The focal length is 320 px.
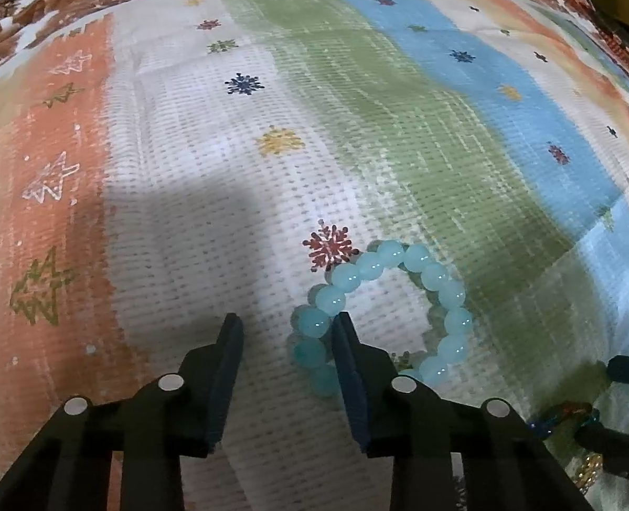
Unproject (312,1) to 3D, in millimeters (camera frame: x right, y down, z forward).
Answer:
(4, -243, 239)

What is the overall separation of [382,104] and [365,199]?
0.240ft

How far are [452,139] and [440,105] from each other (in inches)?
1.25

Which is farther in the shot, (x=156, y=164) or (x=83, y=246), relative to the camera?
(x=156, y=164)

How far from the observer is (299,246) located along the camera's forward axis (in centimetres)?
12.8

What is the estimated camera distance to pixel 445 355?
0.374 feet

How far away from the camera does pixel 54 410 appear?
8.6 centimetres

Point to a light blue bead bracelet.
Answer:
(386, 310)

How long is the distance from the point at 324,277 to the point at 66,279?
11.2cm

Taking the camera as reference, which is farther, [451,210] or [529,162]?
[529,162]

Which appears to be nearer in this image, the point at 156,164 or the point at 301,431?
the point at 301,431

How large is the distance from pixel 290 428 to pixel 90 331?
8.5 centimetres

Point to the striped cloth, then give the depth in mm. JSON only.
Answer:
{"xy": [334, 121], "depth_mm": 162}

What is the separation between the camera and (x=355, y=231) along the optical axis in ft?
0.439

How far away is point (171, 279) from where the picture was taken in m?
0.117

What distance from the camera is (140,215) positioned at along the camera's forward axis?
127mm

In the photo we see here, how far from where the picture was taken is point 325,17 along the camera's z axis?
223 millimetres

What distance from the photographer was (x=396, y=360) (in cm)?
11.2

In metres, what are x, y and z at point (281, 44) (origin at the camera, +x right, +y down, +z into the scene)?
(-0.020, -0.152, 0.196)
